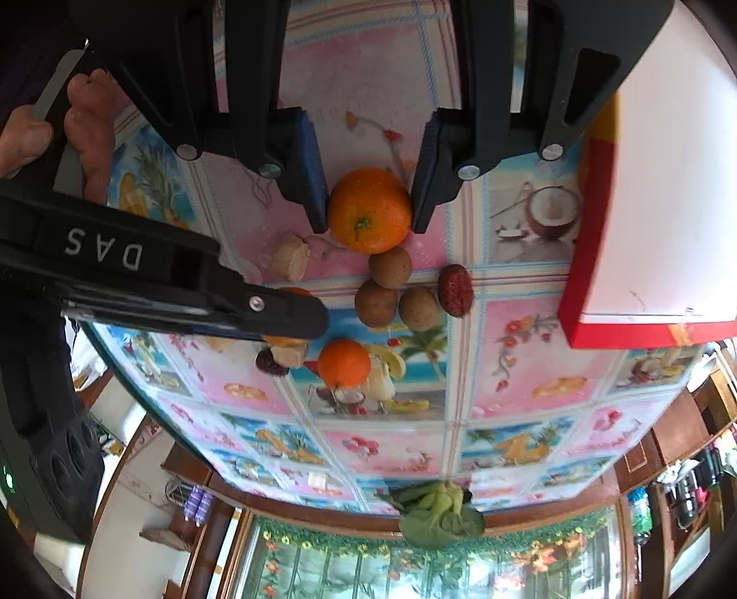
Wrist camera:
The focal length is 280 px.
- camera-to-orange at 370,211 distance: 10 centimetres
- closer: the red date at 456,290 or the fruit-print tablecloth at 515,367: The red date
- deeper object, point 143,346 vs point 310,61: Point 143,346
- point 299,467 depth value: 36 centimetres
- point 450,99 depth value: 10 centimetres
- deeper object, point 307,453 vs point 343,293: Point 307,453
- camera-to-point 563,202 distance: 11 centimetres
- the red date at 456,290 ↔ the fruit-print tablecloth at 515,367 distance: 9 centimetres
